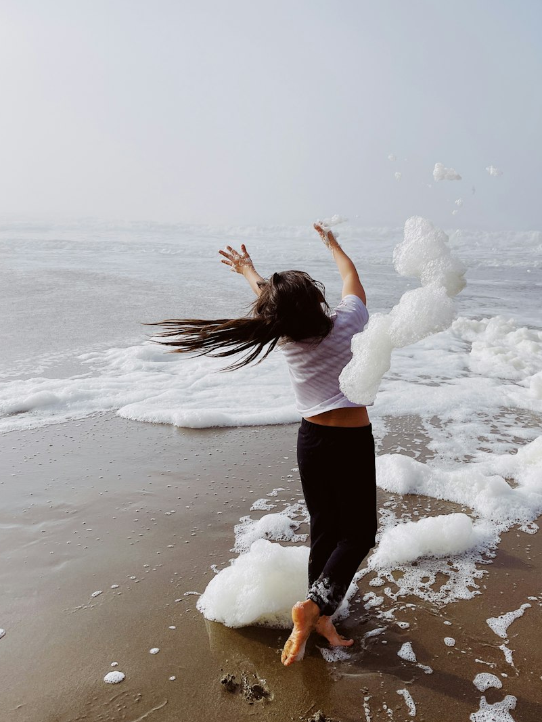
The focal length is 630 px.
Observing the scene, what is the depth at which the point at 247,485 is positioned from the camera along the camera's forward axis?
4094 mm

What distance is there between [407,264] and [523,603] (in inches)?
62.8

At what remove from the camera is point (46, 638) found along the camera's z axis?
262cm

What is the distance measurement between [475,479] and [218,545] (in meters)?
1.68

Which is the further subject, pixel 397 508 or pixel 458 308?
pixel 458 308

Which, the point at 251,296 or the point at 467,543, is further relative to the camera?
the point at 251,296

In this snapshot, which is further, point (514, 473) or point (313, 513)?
point (514, 473)

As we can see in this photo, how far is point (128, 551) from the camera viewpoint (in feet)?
10.8

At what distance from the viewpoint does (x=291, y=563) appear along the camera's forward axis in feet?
9.49

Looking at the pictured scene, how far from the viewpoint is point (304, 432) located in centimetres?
263

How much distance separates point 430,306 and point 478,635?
1354mm

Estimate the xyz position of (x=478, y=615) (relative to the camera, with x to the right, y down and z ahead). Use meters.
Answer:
(0.89, 1.09, 2.72)

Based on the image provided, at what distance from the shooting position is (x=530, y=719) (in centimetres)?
215

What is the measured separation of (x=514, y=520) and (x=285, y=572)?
4.95 feet

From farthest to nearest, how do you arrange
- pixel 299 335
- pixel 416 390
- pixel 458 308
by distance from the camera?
pixel 458 308 → pixel 416 390 → pixel 299 335

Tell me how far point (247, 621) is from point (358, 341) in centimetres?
126

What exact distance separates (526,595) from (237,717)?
4.75 ft

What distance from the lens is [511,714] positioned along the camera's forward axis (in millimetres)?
2178

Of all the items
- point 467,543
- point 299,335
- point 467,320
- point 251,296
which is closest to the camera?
point 299,335

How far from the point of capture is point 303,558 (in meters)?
2.95

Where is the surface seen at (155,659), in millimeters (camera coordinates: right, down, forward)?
(-444, 1147, 2475)

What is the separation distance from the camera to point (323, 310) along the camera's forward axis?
2.47 metres

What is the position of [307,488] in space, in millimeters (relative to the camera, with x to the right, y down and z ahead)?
(155, 538, 2687)
